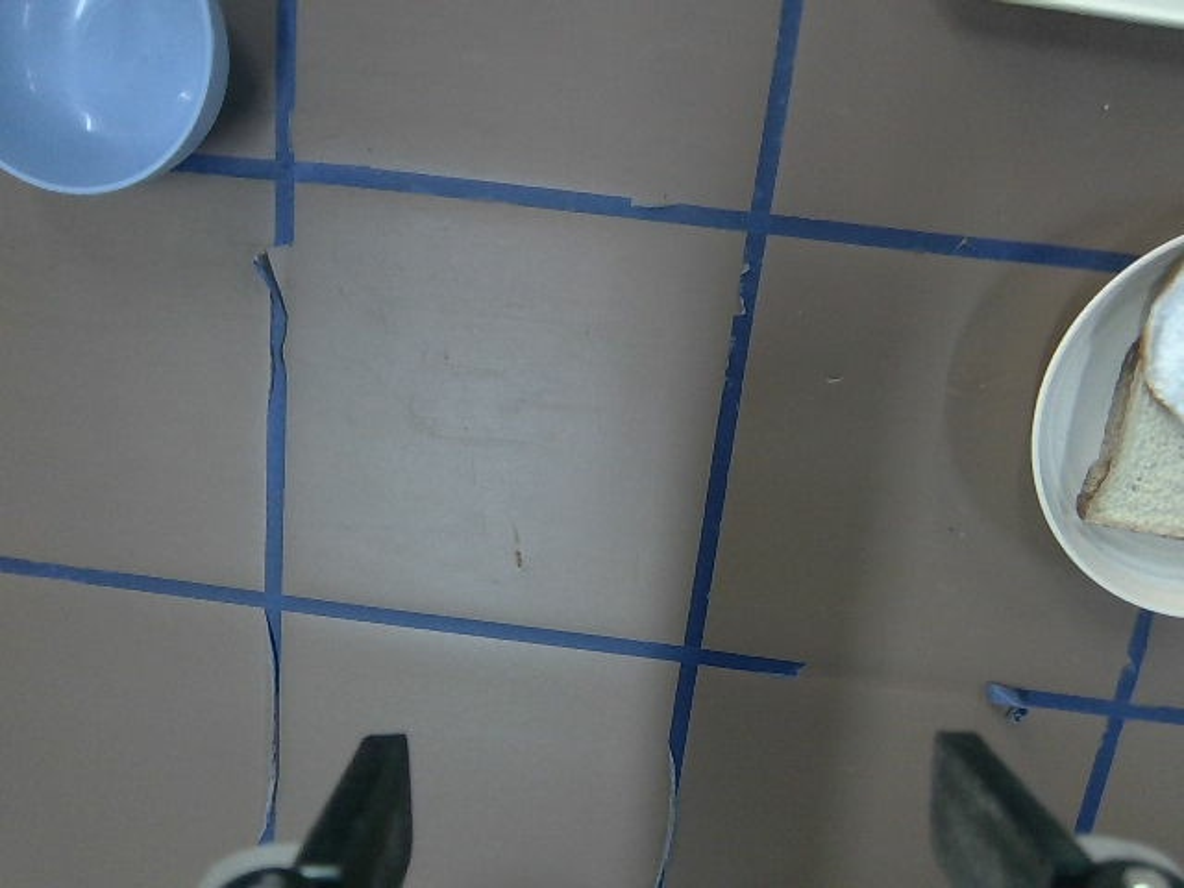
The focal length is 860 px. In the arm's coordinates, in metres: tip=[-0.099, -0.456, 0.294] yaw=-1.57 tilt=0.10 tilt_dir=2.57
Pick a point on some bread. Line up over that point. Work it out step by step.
Bread: at (1133, 491)
Going straight down, the gripper lands at: (653, 446)
Gap right in the picture ≈ 0.238 m
Gap up in the picture ≈ -0.022 m
Picture right, in the arm's axes = (cos(yaw), sin(yaw)) = (cos(-1.57), sin(-1.57)) = (0.001, -1.000)
Picture up, in the arm's axes = (-sin(yaw), cos(yaw)) = (1.000, 0.001)
Move = gap right · picture right + gap up · picture up = 0.238 · (0.001, -1.000) + (-0.022) · (1.000, 0.001) = (-0.022, -0.238) m
New position = tip + move = (-0.099, -0.456) + (-0.022, -0.238) = (-0.121, -0.694) m
Length of the move = √((-0.022)² + (-0.238)²) = 0.239 m
Lined up before the move (within 0.02 m)? 0.239 ≥ 0.02, so no
